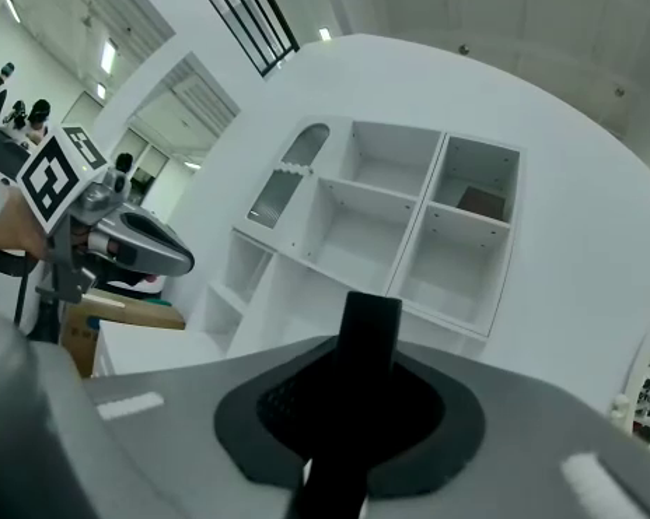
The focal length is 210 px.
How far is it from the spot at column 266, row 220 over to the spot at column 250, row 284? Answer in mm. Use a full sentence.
The 3D distance between the spot at column 266, row 220 and the spot at column 250, row 284 comes to 392 millimeters.

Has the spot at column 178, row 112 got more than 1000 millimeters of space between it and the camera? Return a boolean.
true

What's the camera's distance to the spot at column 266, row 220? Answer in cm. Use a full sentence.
The spot at column 266, row 220 is at a depth of 83.0 centimeters.

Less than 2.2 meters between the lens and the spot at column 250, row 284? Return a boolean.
true

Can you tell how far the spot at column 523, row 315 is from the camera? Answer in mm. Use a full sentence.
The spot at column 523, row 315 appears at a camera distance of 557 millimeters.

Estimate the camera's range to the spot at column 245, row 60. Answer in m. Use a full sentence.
From where the picture was taken, the spot at column 245, row 60 is about 1.661 meters away.

